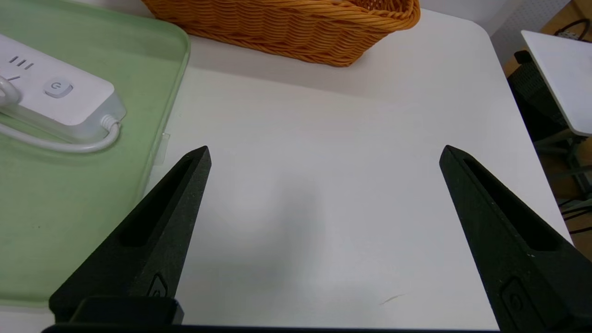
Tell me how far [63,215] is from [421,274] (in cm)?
27.4

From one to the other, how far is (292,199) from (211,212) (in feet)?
0.220

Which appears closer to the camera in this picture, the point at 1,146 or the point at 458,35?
the point at 1,146

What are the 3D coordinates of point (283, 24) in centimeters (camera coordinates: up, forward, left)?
(14.0, 28.8, 1.5)

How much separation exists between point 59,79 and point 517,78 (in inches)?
70.01

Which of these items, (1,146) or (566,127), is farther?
(566,127)

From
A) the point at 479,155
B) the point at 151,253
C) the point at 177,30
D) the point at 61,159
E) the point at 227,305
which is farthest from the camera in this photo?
the point at 479,155

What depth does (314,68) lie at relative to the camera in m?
0.341

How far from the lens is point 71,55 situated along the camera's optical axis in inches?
10.89

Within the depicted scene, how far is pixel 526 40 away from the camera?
977 mm

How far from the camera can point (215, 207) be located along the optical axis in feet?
0.780

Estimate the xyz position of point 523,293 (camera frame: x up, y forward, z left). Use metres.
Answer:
(-0.031, 0.075, -0.057)

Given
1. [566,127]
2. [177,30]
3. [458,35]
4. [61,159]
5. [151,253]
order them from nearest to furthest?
[151,253] → [61,159] → [177,30] → [458,35] → [566,127]

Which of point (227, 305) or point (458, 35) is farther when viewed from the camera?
point (458, 35)

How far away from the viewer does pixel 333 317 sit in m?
0.215

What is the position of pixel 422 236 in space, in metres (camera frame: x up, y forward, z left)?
(-0.058, 0.264, -0.109)

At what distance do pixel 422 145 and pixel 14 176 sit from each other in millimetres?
354

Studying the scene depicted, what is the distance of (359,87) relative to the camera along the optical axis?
0.342m

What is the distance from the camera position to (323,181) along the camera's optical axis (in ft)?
0.888

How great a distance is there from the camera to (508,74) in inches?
61.06

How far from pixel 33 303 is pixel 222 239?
0.383ft

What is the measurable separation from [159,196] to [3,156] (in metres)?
0.216

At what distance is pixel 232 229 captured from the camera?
0.761 feet
